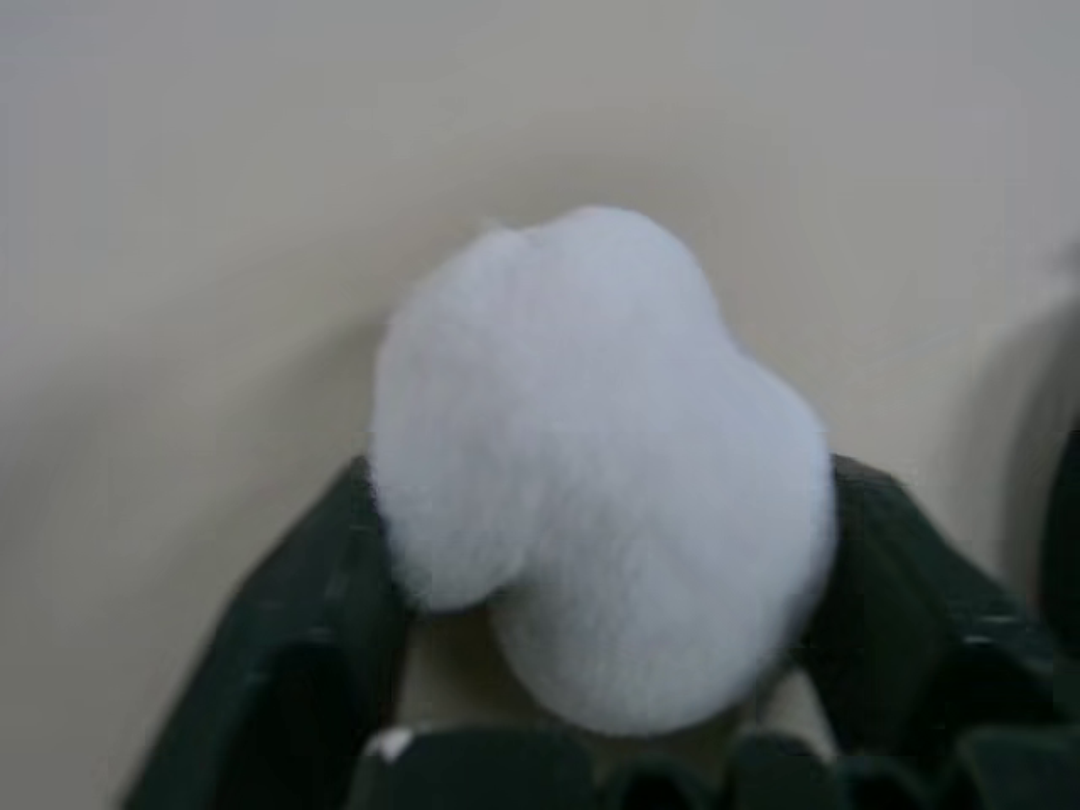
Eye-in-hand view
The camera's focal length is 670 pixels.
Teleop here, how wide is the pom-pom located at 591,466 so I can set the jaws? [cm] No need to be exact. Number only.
5
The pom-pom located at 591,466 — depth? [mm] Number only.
67
